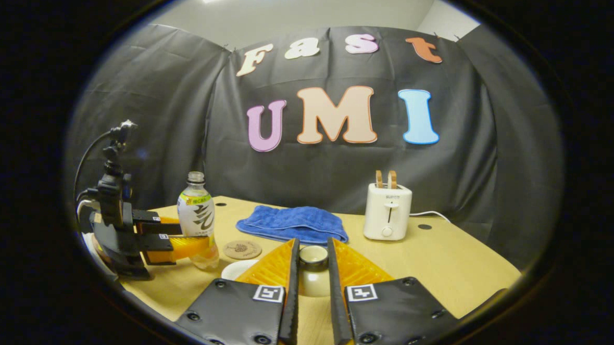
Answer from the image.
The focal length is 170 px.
[INFO] camera distance the spot at pixel (x=321, y=117) minus the bottle at (x=196, y=211): 58.4 centimetres
[INFO] depth of the folded blue cloth at (x=291, y=224): 45.9 centimetres
[INFO] measured depth of the white toaster at (x=387, y=211): 39.0 centimetres
[INFO] camera range to the round brown coaster at (x=241, y=250): 33.4 centimetres
[INFO] the spot at pixel (x=394, y=181) depth from viewpoint: 46.8 centimetres
[INFO] the spot at pixel (x=290, y=164) depth from viewpoint: 84.8 centimetres
[INFO] nearer the camera, the spot at pixel (x=187, y=196) or the spot at pixel (x=206, y=129): The spot at pixel (x=187, y=196)
[INFO] farther one between the spot at pixel (x=204, y=252) and the spot at pixel (x=393, y=94): The spot at pixel (x=393, y=94)
